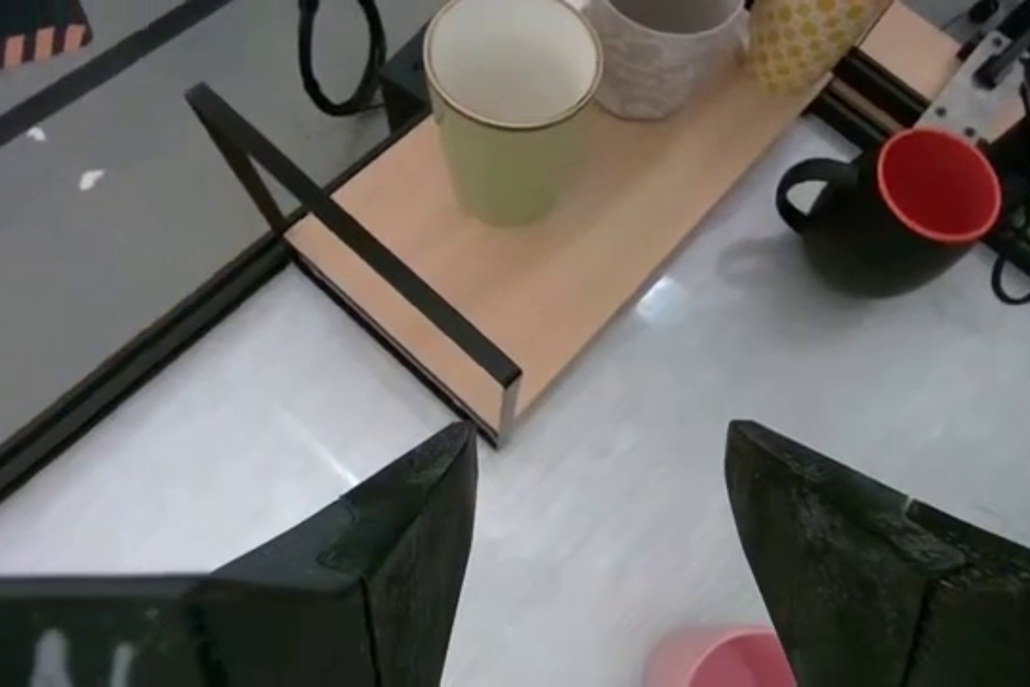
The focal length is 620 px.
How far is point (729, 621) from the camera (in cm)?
40.5
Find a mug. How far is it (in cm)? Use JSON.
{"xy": [874, 201], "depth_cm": 40.0}
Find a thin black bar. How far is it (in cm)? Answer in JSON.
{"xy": [243, 144], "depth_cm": 27.5}
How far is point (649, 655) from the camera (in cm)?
39.3
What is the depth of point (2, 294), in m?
1.25
